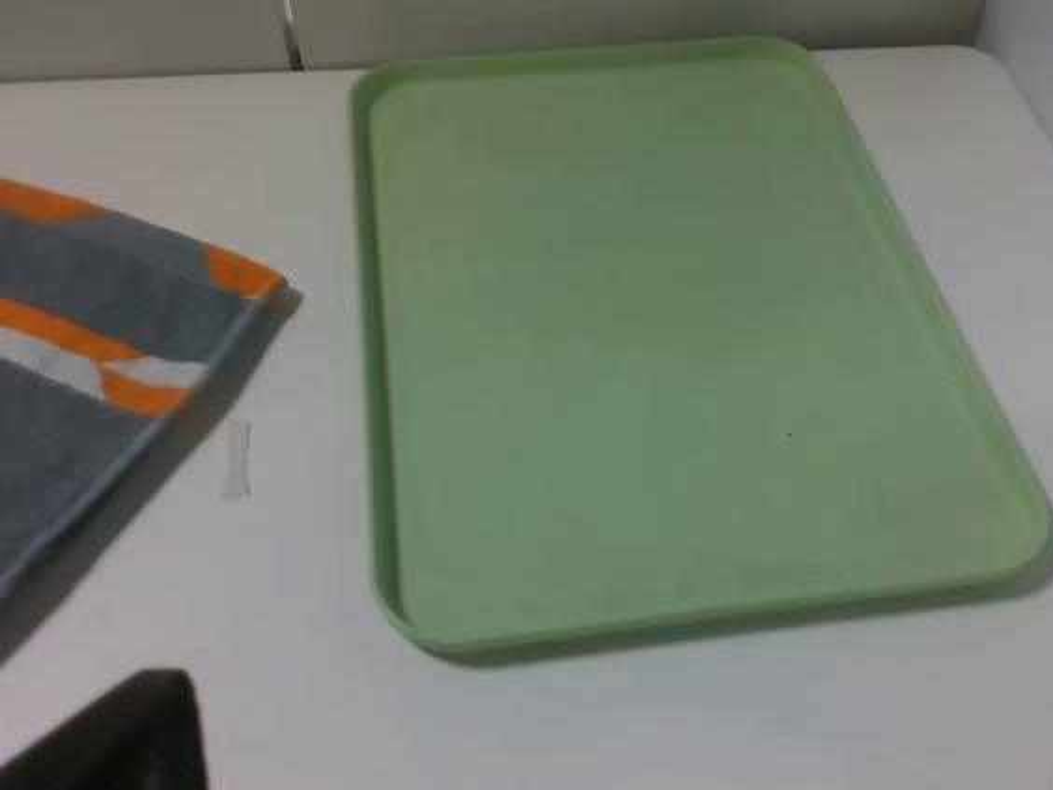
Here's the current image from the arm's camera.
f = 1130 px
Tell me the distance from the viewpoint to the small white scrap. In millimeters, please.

455 mm

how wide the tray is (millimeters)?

253 mm

